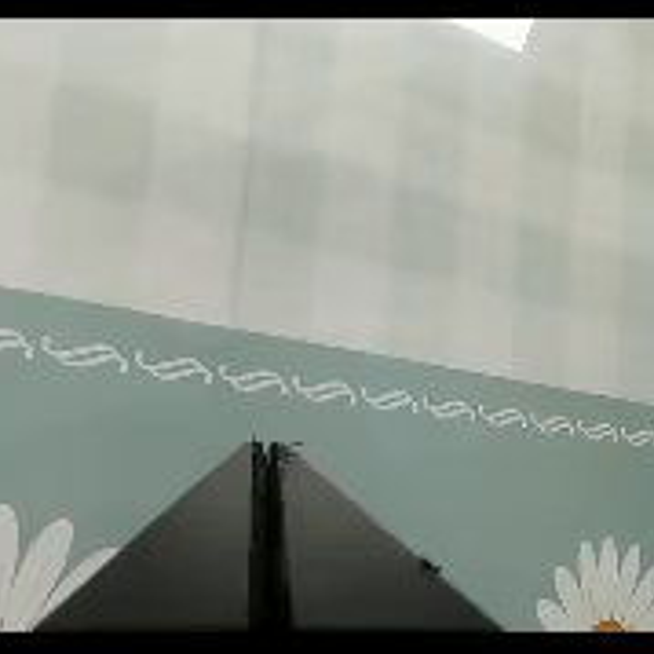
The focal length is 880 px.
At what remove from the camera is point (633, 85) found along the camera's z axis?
1.626ft

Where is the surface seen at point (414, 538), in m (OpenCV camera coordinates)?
(0.038, 0.093, 0.384)

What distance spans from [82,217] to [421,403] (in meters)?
0.170

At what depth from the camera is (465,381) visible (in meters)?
0.408

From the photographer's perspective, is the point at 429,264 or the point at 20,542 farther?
the point at 429,264

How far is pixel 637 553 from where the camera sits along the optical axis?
46.9 cm

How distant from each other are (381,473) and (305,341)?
0.067 metres

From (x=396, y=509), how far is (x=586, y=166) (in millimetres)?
213

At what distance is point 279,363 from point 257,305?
25mm

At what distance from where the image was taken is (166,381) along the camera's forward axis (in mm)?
321

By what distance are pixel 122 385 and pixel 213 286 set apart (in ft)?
0.174

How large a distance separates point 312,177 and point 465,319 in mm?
102

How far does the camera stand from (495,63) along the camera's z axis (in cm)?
43.3

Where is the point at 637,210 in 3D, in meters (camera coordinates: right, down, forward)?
(0.169, -0.064, 0.490)

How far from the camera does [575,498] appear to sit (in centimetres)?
44.4

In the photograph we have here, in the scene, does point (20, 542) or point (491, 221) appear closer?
point (20, 542)

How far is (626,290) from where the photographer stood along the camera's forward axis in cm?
48.0

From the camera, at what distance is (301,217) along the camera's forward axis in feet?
1.188

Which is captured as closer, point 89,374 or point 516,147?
point 89,374

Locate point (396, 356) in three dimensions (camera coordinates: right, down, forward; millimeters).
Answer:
(30, 13, 386)

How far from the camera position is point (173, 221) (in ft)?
1.077
